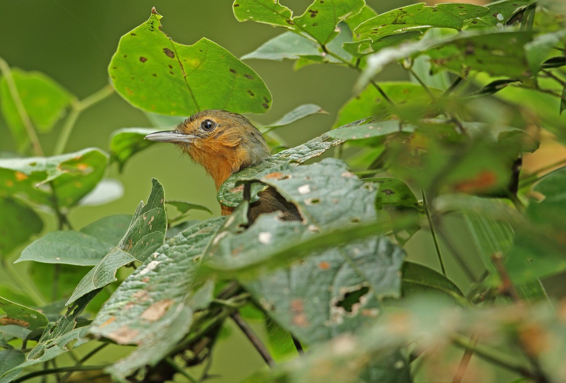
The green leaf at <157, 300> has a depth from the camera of 26.7 centimetres.
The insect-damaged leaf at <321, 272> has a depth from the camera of 25.2 centimetres.
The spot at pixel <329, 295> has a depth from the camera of 24.7 centimetres.
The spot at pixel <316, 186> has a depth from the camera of 27.4 centimetres.
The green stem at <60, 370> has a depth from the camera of 33.0 centimetres.
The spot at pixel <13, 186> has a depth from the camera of 45.5 centimetres.
